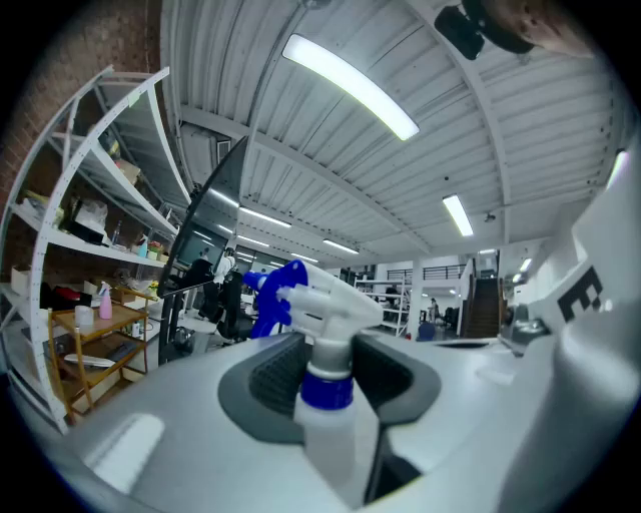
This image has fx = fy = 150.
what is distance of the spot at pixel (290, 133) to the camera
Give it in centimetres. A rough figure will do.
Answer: 147
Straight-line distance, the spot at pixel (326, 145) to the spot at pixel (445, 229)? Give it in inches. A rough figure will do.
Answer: 101
